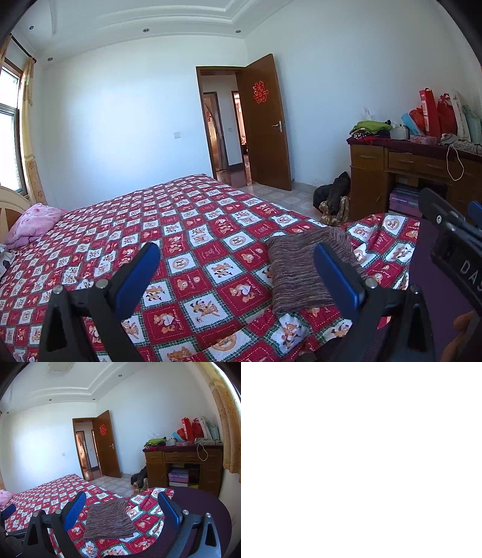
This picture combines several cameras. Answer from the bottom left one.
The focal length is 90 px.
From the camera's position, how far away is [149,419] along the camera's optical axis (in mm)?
1627

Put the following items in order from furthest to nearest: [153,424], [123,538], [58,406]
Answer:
[58,406] > [153,424] > [123,538]

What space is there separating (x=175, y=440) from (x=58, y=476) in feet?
9.28

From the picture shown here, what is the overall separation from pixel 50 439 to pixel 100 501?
99.04 inches

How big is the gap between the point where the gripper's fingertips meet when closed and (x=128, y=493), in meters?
1.74

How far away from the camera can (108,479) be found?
279.3cm

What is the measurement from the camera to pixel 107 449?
2.81 meters

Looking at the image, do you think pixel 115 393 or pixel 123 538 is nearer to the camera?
pixel 123 538

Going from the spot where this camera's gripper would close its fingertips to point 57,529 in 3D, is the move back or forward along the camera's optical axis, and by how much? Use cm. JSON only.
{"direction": "back", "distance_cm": 8.1}

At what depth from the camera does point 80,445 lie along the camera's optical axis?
4.08 meters

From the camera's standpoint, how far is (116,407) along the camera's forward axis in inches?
85.95

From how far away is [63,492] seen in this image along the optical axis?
799mm

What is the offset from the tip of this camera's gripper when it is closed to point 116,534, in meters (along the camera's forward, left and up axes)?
(0.147, 0.020, -0.220)

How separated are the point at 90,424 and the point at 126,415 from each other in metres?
2.64

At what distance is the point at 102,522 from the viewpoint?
13.48 inches

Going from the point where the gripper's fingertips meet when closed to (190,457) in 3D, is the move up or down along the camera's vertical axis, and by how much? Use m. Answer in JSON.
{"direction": "up", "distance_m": 0.138}

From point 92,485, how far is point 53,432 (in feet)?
7.50

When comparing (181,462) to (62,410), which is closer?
(181,462)

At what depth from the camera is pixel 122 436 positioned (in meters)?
2.31

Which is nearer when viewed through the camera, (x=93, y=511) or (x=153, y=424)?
(x=93, y=511)

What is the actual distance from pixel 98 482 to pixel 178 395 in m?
2.95

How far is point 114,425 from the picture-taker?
241.0cm

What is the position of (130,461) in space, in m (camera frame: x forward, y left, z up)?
(2.336, -0.217, 0.100)

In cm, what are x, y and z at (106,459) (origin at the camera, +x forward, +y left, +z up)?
(298.3, 51.1, 19.2)

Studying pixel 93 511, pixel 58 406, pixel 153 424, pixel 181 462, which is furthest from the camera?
pixel 58 406

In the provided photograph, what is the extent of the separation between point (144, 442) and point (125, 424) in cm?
70.4

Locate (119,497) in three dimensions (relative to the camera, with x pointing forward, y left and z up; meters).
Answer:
(0.614, 0.011, -0.214)
